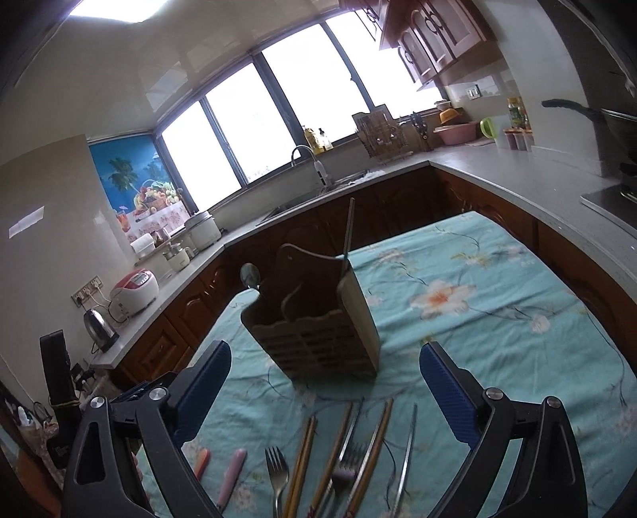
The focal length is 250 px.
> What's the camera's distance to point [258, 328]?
Roughly 28.5 cm
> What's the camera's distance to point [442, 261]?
Roughly 40.9 cm
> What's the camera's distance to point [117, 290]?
Roughly 96.3 cm
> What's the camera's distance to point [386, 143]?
Roughly 136.7 cm
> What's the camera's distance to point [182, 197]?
Roughly 200.7 cm
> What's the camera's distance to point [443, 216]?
Roughly 118.0 cm
